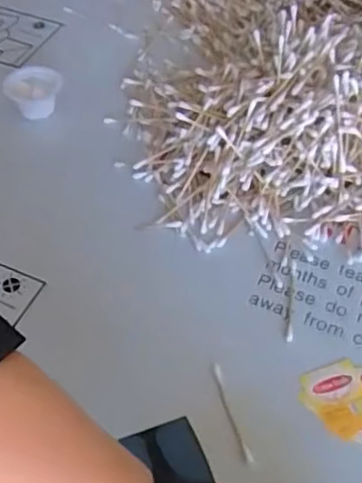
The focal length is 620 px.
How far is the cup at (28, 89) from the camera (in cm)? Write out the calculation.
Edge pixels: (2, 85), (62, 85)
Actual span ≈ 5.7 cm
Span in the image = 62 - 2 = 60 px
Distance from the camera = focal length × actual span / span in the image = 620 × 5.7 / 60 = 58.9 cm
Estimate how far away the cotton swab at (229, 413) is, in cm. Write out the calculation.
Edge pixels: (213, 363), (250, 464)
Actual span ≈ 7.2 cm
Span in the image = √((250 - 213)² + (464 - 363)²) = 108 px
Distance from the camera = focal length × actual span / span in the image = 620 × 7.2 / 108 = 41.3 cm
